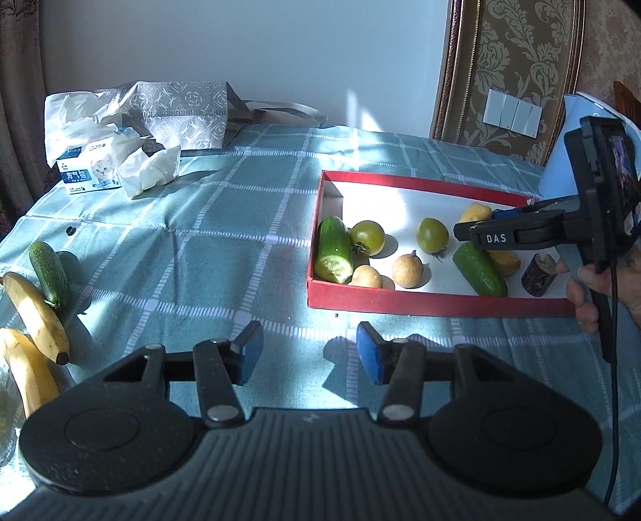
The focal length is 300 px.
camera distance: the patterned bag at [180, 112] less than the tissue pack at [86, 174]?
no
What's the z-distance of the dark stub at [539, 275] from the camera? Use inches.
about 9.4 inches
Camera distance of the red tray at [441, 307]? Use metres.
about 0.228 metres
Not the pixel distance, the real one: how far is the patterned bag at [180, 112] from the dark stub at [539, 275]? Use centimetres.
about 56.7 centimetres
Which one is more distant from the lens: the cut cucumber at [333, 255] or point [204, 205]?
point [204, 205]
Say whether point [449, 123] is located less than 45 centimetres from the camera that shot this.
no
